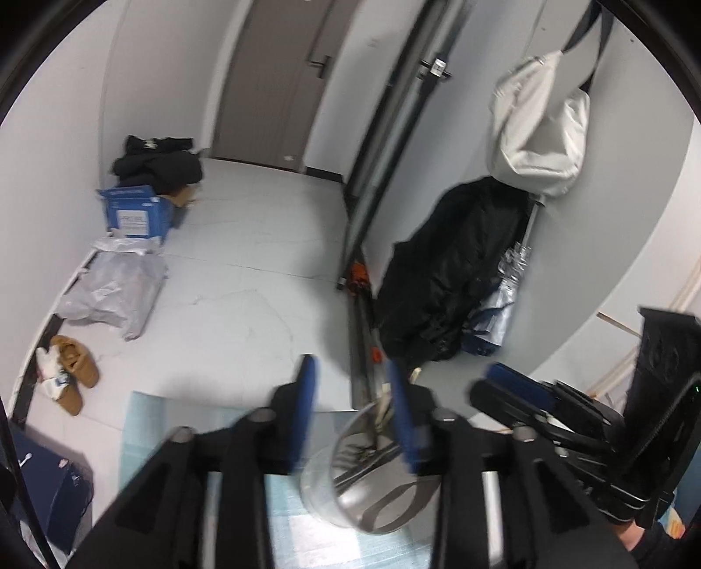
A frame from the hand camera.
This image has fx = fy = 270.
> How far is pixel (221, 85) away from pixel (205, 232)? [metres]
1.46 meters
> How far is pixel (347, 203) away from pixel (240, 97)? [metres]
1.33 meters
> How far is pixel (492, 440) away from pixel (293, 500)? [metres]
0.28 meters
